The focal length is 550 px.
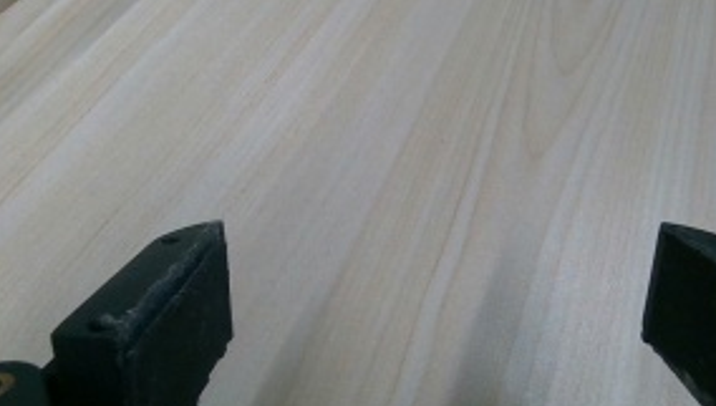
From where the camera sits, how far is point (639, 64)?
0.188 meters

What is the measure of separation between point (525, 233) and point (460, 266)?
22 mm

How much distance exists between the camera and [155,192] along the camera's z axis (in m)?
0.145

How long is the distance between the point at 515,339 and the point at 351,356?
4.1cm

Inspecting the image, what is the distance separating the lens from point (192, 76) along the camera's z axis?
166 millimetres

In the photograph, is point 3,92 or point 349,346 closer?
point 349,346

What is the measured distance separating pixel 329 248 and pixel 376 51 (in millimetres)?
73

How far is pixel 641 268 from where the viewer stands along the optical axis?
0.145 metres

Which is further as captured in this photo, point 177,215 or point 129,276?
point 177,215

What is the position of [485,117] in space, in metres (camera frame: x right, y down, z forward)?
(0.040, -0.027, 0.169)

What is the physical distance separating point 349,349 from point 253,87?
0.084 meters

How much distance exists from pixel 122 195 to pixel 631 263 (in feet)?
0.449

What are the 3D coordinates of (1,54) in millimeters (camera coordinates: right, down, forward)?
(-102, -43, 164)

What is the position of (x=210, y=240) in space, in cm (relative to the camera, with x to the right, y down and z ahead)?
(-2.3, 0.6, 8.8)

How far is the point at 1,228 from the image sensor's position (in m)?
0.137

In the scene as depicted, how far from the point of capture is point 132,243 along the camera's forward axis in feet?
0.451

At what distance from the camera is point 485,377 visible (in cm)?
12.7

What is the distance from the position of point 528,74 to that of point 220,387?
0.134 meters

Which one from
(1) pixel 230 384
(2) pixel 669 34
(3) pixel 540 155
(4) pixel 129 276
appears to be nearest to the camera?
(4) pixel 129 276

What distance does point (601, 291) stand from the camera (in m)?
0.141

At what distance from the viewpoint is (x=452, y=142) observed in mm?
163

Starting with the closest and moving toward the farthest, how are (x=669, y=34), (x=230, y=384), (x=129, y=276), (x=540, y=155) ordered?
(x=129, y=276)
(x=230, y=384)
(x=540, y=155)
(x=669, y=34)

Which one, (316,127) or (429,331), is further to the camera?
(316,127)
